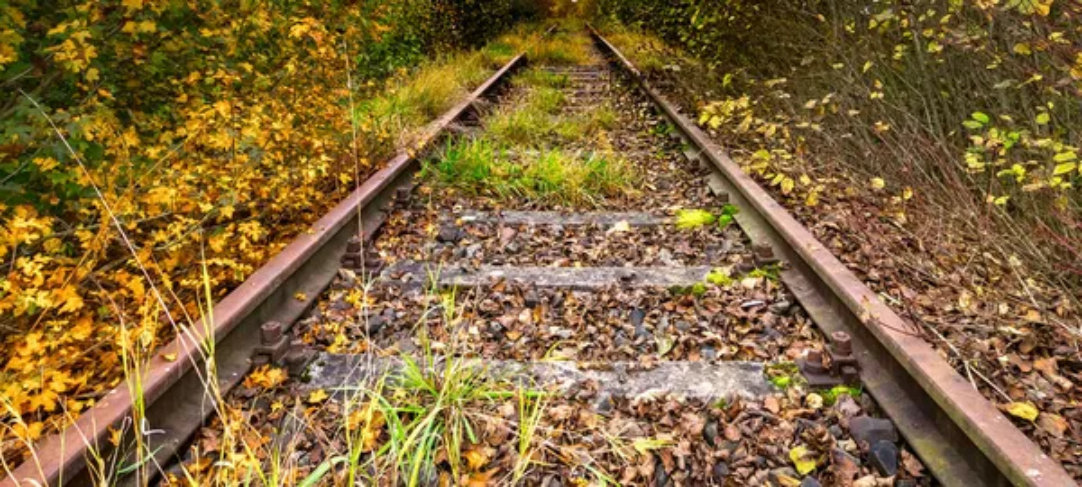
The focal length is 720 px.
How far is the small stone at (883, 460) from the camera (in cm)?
202.3
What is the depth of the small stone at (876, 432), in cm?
212.3
